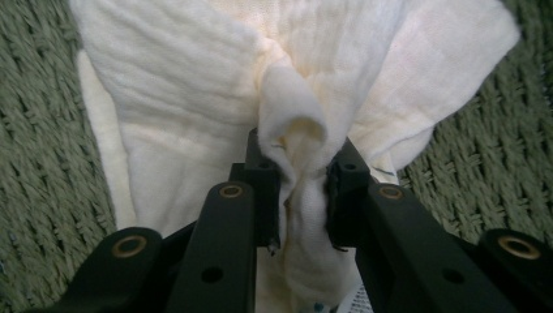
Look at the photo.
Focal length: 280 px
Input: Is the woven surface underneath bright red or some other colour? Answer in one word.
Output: Green
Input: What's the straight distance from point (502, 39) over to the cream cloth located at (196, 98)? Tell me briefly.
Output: It's about 4.4 in.
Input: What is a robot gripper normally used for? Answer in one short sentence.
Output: It is used to grasp, hold and move objects.
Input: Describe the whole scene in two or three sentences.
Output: A black two-jawed gripper is pinching a soft, pale piece of cloth, bunching it up in the middle. The cloth lies on a green woven surface. Part of a white label with dark print shows near the bottom.
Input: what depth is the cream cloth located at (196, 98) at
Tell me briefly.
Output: It's roughly 3.8 in from the lens.
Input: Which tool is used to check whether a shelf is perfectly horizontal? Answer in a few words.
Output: A spirit level
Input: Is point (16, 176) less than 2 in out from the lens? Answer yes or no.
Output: No
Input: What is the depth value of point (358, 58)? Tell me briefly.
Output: Roughly 3.7 in.
